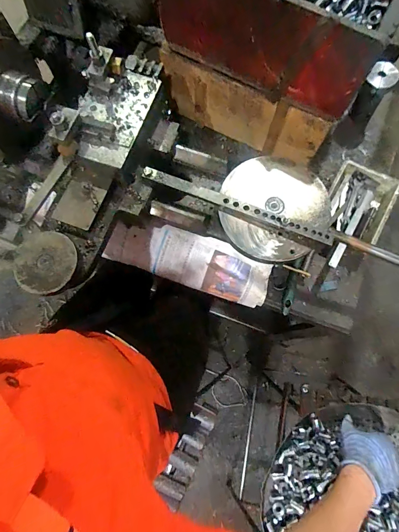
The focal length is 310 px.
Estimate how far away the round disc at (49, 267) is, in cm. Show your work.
Opposite edges: (12, 263), (77, 263)
Physical size ≈ 10.0 cm
Size in pixels = 77 - 12 = 65 px
Distance from the camera = focal length × physical size / size in pixels = 310 × 10.0 / 65 = 47.7 cm
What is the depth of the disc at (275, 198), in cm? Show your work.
Opposite edges: (218, 212), (330, 212)
Physical size ≈ 19.0 cm
Size in pixels = 330 - 218 = 112 px
Distance from the camera = focal length × physical size / size in pixels = 310 × 19.0 / 112 = 52.6 cm
